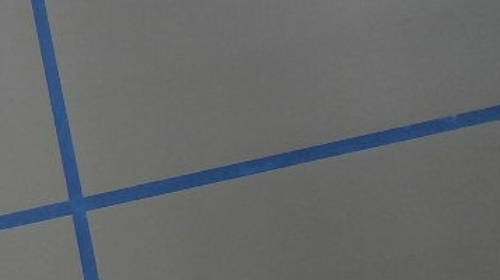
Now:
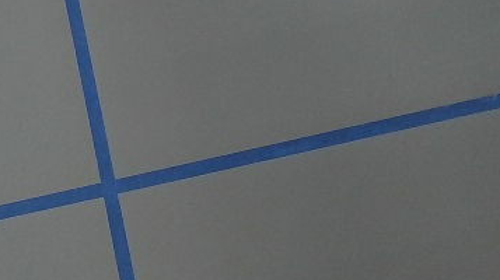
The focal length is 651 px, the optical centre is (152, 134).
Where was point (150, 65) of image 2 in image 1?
[118, 84]
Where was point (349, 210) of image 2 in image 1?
[311, 228]
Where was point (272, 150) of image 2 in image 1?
[237, 169]
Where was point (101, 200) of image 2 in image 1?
[69, 218]
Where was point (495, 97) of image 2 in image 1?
[451, 118]
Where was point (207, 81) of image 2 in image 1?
[174, 101]
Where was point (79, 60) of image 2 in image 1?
[48, 80]
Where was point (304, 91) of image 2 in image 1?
[268, 111]
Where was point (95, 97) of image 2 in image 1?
[65, 116]
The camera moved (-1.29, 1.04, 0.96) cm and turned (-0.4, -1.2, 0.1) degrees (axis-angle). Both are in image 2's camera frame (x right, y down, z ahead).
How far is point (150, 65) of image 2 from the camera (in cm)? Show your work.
In image 1: (118, 84)
Lens distortion: small
Without the rotation = (118, 84) rotated by (0.4, 1.2, -0.1) degrees = (132, 80)
Disparity in x = 132 - 150 = -18 px
Pixels from centre = 132 - 152 = -20 px
Depth = (focal length × move right - pixels from centre × move ahead) / disparity = (651 × (-1.29) - (-20) × 0.96) / (-18) = (-839.79 - (-19.2)) / (-18) = -820.59 / (-18) = 45.6 cm
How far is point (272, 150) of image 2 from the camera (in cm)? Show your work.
In image 1: (237, 169)
Lens distortion: small
Without the rotation = (237, 169) rotated by (0.4, 1.2, -0.1) degrees = (251, 164)
Disparity in x = 251 - 272 = -21 px
Pixels from centre = 251 - 152 = 99 px
Depth = (focal length × move right - pixels from centre × move ahead) / disparity = (651 × (-1.29) - 99 × 0.96) / (-21) = (-839.79 - 95.04) / (-21) = -934.83 / (-21) = 44.5 cm
